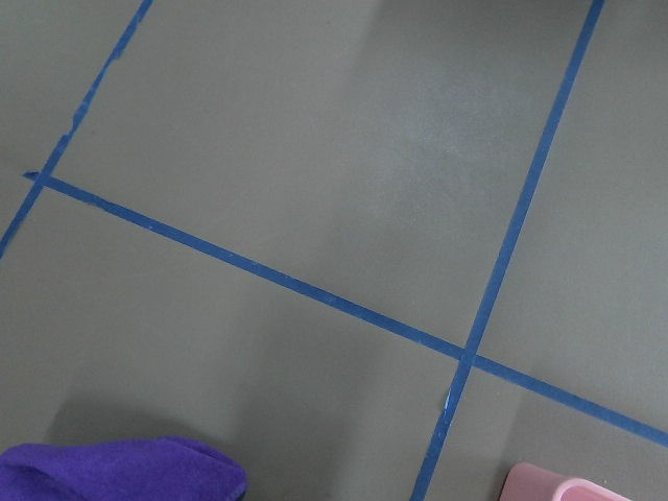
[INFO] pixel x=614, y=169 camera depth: 414 mm
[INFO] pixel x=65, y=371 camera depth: 391 mm
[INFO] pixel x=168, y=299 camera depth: 402 mm
